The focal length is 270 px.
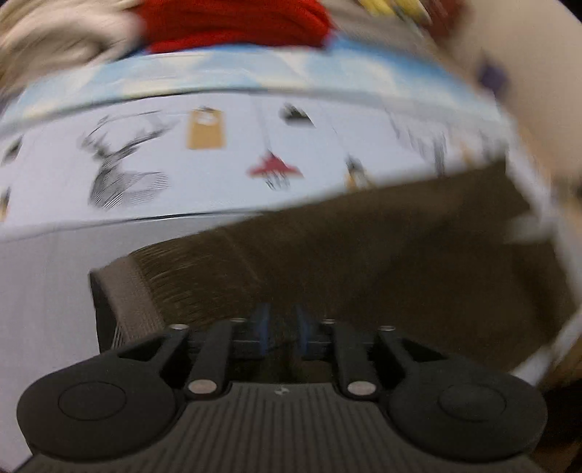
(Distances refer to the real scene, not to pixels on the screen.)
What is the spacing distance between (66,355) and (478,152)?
907 mm

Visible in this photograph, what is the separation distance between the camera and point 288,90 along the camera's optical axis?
1.700ft

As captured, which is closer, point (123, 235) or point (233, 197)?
point (123, 235)

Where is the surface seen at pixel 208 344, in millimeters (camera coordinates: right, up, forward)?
(-25, -33, 82)

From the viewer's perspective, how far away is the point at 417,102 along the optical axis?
632mm

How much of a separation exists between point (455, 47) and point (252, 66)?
1361 millimetres

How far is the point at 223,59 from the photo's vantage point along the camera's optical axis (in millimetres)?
577

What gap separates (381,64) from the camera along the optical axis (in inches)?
29.78

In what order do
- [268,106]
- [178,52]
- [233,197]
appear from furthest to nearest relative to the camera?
[178,52] > [268,106] > [233,197]

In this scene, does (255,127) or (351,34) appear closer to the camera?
(255,127)

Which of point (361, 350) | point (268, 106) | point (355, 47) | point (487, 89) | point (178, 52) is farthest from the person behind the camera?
point (487, 89)

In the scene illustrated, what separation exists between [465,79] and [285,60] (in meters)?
1.10

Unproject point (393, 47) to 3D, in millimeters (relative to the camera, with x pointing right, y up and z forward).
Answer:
(565, 1013, 1038)

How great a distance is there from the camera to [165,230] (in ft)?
0.94

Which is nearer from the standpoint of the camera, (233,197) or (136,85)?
(233,197)

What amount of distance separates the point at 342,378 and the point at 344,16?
4.764 feet

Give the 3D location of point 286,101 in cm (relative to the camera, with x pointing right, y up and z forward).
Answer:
(0.4, 28.5, 49.1)

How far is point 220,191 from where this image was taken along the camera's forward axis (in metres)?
0.33

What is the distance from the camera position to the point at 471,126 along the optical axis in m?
0.65

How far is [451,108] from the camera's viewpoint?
2.254 feet

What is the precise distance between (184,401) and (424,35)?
5.676 feet

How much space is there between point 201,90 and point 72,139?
0.28 metres

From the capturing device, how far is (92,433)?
0.04 meters
